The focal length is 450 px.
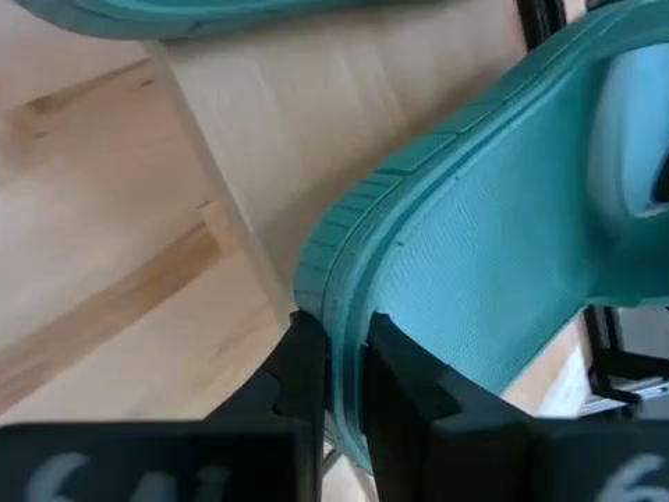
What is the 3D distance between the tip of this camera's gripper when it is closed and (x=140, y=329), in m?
0.20

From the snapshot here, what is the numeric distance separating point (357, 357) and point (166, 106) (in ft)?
0.77

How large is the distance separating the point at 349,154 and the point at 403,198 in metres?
0.08

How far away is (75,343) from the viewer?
24.2 centimetres

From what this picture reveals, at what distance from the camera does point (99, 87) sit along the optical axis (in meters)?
0.24

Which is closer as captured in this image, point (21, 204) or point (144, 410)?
point (21, 204)

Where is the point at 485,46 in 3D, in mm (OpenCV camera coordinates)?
(75, -102, 232)

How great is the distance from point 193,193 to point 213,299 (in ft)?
0.23

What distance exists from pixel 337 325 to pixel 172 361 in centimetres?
22.3

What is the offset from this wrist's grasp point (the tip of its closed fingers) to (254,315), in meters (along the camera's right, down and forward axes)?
(-0.060, 0.026, 0.211)

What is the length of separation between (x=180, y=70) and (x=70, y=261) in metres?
0.16

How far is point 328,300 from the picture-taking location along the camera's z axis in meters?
0.10

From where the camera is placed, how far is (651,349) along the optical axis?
73.5cm

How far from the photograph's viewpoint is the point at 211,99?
13.3cm

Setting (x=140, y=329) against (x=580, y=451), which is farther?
(x=140, y=329)

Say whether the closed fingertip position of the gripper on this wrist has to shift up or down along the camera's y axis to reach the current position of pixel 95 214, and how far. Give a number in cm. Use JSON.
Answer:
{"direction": "up", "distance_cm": 4.1}

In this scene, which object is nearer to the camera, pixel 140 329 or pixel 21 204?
pixel 21 204

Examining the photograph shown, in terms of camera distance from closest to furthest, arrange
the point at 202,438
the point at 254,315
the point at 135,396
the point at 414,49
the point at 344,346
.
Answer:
the point at 202,438 < the point at 344,346 < the point at 414,49 < the point at 135,396 < the point at 254,315

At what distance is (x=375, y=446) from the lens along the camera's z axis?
9.0 centimetres

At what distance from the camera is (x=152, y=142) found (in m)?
0.27

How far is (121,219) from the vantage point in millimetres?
256

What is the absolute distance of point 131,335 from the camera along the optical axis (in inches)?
10.33

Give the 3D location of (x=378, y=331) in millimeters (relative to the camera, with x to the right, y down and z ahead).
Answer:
(9, 16, 92)

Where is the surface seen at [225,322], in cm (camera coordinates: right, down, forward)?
(-7.5, 4.9, 30.5)

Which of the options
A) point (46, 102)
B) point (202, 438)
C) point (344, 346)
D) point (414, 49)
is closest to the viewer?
point (202, 438)

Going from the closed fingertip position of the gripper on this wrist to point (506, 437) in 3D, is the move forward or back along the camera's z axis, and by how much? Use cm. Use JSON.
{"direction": "back", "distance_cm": 6.4}

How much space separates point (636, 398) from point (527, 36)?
21.36 inches
